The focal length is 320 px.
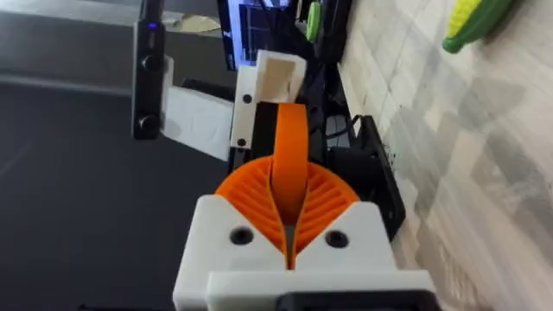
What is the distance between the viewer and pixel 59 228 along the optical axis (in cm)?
203.2

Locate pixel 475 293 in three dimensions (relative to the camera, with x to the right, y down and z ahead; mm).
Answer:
(143, 105, 231)

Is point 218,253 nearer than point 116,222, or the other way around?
point 218,253

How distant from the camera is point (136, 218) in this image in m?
2.144

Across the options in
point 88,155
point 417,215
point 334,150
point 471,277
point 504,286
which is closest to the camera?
point 504,286

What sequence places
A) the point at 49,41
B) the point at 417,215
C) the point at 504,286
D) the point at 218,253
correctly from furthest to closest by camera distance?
the point at 49,41 → the point at 417,215 → the point at 504,286 → the point at 218,253

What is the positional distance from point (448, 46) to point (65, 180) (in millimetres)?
2739

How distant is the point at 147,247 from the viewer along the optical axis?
1985 millimetres

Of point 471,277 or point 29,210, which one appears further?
point 29,210

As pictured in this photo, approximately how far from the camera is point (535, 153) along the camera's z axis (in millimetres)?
195

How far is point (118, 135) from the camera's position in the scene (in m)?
2.784

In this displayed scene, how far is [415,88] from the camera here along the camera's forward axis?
0.362m

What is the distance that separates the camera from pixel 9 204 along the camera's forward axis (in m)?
2.144

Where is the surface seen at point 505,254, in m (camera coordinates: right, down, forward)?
(0.149, 0.069, 0.209)

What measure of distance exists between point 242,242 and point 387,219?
0.916ft

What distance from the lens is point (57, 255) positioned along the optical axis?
6.199 feet

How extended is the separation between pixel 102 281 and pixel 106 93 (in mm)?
2094

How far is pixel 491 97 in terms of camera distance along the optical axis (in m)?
0.240

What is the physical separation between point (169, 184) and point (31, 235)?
34.64 inches

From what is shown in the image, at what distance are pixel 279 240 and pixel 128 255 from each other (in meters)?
2.102

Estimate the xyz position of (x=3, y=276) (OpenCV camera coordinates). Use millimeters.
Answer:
(-1561, 708, 1777)

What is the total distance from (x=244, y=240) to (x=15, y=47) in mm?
4057

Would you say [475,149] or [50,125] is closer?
[475,149]
